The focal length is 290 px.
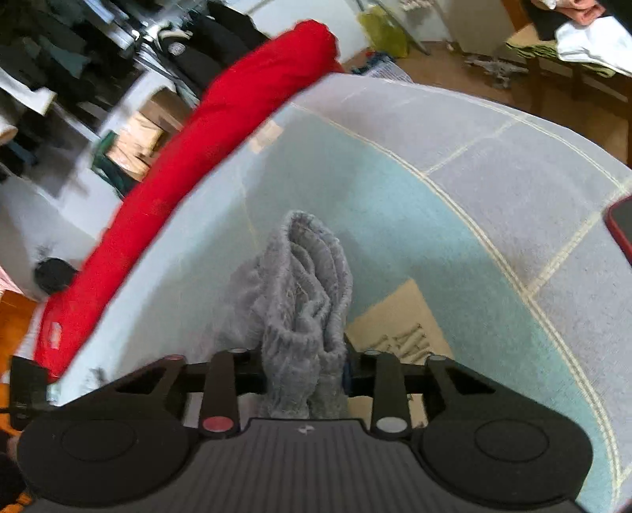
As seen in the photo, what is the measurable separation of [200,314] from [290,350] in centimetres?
27.7

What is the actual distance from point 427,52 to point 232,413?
190.9 centimetres

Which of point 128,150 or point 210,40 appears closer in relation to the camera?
point 210,40

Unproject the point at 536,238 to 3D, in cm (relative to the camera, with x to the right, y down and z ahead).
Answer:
(14.9, -2.2, 15.1)

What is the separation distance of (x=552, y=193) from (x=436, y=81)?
51.40 inches

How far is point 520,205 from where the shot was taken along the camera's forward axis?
169mm

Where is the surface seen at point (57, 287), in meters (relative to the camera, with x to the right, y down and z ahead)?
(-1.713, 0.107, 1.437)

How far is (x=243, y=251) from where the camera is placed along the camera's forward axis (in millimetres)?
357

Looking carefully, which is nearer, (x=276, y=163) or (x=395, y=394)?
(x=395, y=394)

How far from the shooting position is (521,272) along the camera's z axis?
0.15m

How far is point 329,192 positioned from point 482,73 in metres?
1.22

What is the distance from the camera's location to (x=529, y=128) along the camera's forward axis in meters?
0.19

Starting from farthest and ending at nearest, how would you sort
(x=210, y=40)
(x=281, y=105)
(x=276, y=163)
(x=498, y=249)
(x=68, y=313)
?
(x=210, y=40)
(x=68, y=313)
(x=281, y=105)
(x=276, y=163)
(x=498, y=249)

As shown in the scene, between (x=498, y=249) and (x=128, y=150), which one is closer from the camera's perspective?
(x=498, y=249)

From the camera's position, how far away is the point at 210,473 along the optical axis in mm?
40

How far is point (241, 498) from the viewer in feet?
0.12

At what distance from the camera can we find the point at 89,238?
2145 millimetres

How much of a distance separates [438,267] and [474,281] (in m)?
0.03

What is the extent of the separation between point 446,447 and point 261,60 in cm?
75.9

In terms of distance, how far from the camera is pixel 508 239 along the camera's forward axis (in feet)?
0.54

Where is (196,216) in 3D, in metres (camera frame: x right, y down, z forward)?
(-0.226, -0.111, 0.548)

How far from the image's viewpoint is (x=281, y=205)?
14.11 inches

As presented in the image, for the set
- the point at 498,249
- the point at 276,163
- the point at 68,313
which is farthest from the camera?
the point at 68,313
